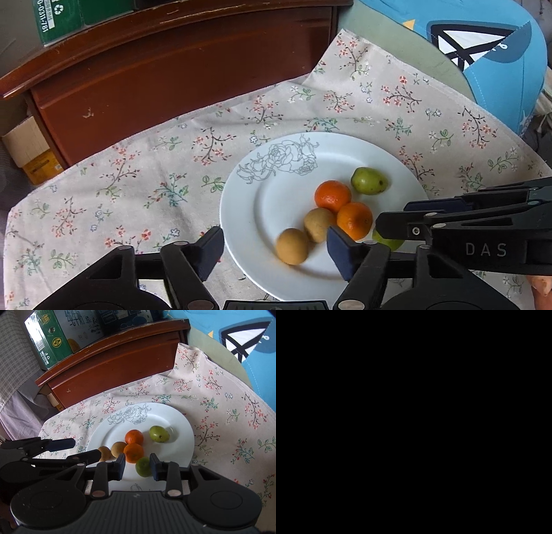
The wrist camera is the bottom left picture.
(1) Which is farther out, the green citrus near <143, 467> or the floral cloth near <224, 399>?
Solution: floral cloth
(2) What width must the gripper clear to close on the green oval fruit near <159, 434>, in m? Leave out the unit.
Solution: 0.033
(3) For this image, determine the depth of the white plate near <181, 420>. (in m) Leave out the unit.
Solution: 0.227
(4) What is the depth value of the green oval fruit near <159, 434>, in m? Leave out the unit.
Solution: 0.204
